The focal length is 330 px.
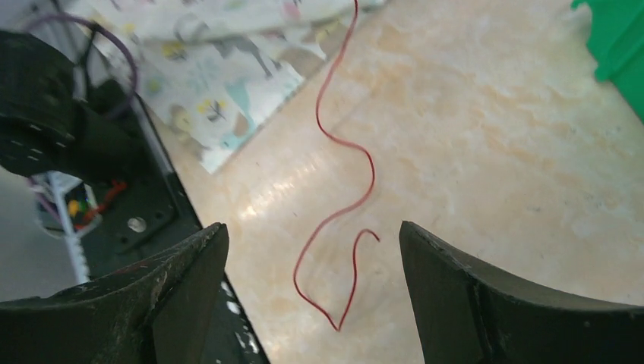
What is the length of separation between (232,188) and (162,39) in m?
0.193

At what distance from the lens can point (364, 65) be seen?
1.003ft

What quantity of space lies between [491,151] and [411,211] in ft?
0.257

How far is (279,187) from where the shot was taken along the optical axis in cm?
29.2

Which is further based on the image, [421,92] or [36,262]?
[36,262]

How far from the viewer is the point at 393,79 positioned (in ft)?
0.966

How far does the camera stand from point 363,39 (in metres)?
0.314

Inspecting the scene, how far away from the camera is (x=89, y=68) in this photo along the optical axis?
394mm

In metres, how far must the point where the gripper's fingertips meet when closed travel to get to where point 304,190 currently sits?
0.138

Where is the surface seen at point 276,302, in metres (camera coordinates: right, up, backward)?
(-0.037, -0.095, -0.265)

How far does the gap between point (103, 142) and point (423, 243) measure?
0.955ft

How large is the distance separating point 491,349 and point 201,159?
29.5 centimetres

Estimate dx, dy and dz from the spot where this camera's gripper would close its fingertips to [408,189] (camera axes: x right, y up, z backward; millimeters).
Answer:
(74, 16, -115)

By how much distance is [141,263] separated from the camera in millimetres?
96

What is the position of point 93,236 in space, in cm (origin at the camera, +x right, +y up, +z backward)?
(-22.3, -5.1, -31.7)

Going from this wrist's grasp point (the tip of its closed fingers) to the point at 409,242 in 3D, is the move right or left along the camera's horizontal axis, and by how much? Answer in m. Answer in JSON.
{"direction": "right", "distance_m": 0.040}

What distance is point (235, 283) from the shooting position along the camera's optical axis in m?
0.277

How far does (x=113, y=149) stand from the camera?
29.7cm

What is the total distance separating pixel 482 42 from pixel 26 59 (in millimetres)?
349

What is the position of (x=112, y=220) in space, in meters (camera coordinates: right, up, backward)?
(-0.202, -0.035, -0.313)

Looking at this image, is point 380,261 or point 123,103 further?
point 123,103

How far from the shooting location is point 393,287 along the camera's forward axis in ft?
0.809

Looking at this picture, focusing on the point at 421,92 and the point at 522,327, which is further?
the point at 421,92

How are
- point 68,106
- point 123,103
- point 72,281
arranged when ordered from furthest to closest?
point 123,103, point 72,281, point 68,106

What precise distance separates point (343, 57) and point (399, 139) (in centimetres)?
10.1

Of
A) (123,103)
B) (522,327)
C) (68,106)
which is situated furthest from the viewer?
(123,103)

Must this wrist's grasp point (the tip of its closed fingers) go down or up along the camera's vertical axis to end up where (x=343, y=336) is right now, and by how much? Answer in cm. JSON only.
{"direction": "down", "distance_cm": 9.4}
